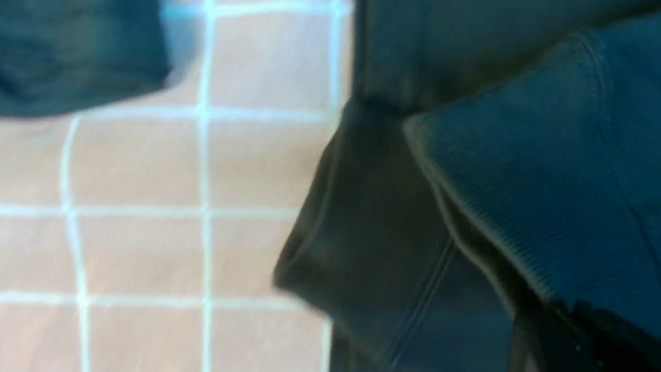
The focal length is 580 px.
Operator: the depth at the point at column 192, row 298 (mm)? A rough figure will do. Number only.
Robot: 222
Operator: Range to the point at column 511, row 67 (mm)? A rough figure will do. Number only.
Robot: 207
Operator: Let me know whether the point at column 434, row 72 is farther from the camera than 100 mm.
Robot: yep
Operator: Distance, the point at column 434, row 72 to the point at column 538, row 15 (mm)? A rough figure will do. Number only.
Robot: 41
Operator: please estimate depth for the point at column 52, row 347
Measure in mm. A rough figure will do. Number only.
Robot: 225
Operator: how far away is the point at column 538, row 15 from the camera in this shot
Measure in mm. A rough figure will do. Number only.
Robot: 205
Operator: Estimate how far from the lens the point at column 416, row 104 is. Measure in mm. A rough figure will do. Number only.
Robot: 210
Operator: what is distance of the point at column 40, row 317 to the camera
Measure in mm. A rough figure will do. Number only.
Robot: 222
